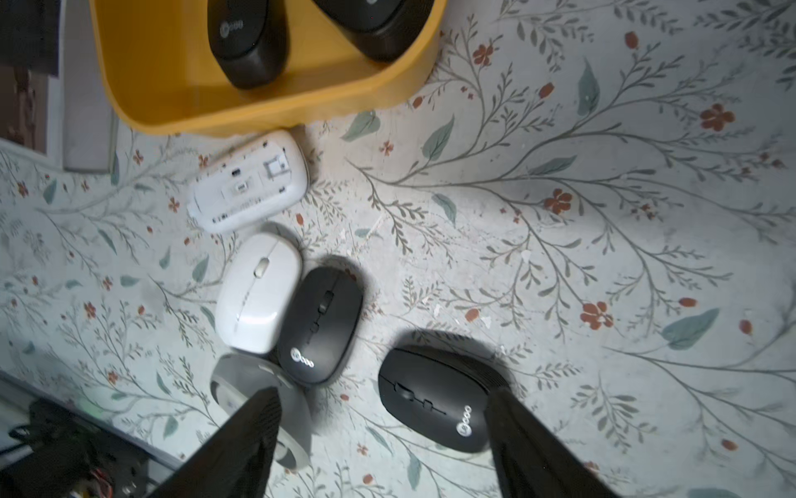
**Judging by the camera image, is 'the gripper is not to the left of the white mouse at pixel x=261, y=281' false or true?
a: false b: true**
b

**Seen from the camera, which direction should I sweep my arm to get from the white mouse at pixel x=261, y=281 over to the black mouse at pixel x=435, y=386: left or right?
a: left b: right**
b

